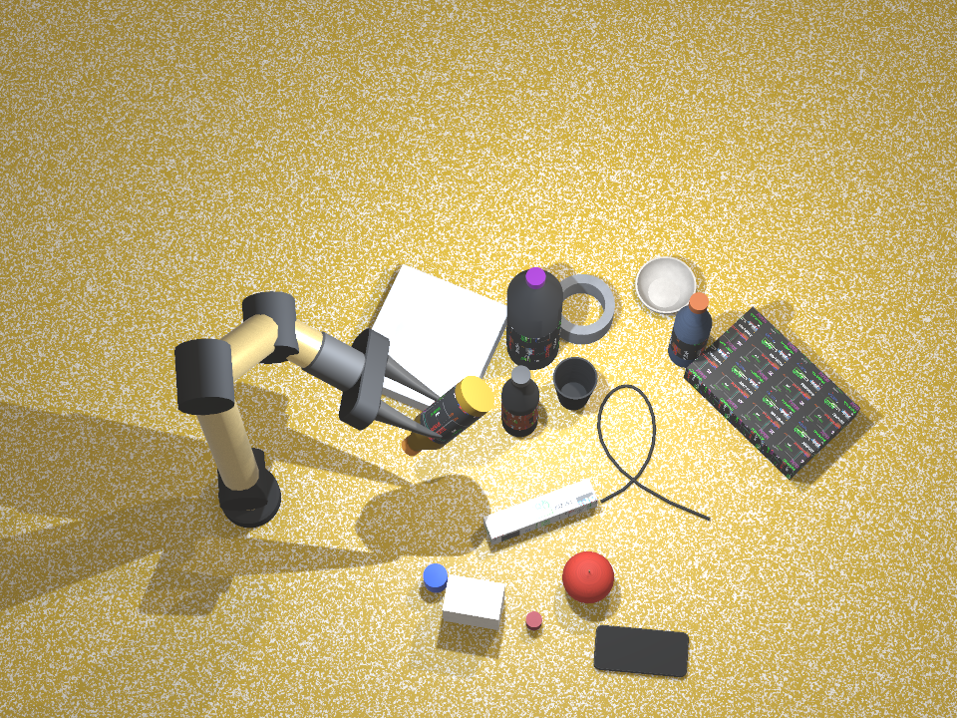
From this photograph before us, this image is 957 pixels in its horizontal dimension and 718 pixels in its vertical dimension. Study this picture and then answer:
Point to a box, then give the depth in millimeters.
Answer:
(540, 512), 3105 millimeters

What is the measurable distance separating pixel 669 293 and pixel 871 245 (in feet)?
1.172

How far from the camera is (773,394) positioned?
3157 millimetres

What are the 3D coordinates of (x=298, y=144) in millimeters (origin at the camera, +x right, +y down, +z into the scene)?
(-313, -373, 3371)

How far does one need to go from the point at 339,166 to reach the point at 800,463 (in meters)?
0.940

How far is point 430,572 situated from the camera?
307.6 centimetres

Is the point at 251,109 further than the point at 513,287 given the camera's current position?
Yes

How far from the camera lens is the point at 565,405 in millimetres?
3183

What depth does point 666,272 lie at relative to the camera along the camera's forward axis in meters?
3.273

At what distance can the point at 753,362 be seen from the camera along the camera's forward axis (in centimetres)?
317.6

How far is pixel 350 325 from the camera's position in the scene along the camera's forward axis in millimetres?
3259

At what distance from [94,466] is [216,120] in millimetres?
651

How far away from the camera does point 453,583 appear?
9.936 feet

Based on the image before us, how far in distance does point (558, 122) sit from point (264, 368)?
0.671m

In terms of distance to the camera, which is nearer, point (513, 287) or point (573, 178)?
point (513, 287)

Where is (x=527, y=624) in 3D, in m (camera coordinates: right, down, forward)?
(0.078, 0.419, 3.064)

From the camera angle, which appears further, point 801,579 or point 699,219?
point 699,219

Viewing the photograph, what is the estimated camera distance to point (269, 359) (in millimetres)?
2760
